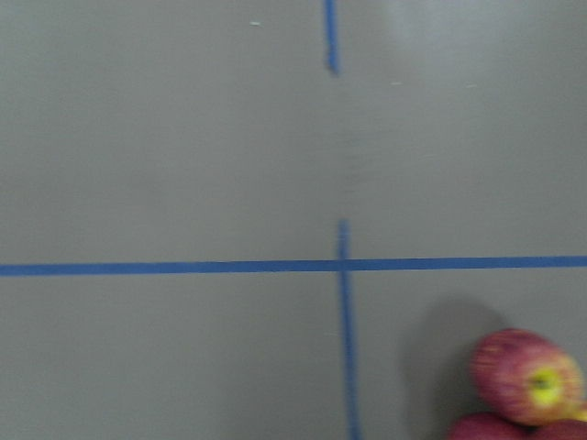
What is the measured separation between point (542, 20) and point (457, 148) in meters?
0.14

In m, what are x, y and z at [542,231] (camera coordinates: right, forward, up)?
(0.221, 0.378, -0.009)

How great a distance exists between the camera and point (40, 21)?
377mm

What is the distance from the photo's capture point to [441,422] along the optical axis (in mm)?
362

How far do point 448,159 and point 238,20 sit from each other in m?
0.23

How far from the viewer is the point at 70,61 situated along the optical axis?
0.38m

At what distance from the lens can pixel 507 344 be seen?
322 mm

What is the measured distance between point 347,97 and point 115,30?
0.706 feet

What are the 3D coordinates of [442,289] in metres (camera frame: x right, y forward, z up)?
(0.130, 0.371, -0.059)

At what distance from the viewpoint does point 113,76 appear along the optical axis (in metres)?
0.38

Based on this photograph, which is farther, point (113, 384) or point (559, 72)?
point (559, 72)

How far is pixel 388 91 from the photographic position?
1.251 feet

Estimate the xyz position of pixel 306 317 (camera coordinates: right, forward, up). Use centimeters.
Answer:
(1.1, 36.8, -8.3)

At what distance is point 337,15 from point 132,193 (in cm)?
24.2

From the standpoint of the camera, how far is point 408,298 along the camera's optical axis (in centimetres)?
37.0

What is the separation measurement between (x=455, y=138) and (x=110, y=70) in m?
0.31

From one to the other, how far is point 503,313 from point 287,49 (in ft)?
0.99

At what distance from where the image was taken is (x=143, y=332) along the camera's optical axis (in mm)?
365

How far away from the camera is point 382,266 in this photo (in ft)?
1.22
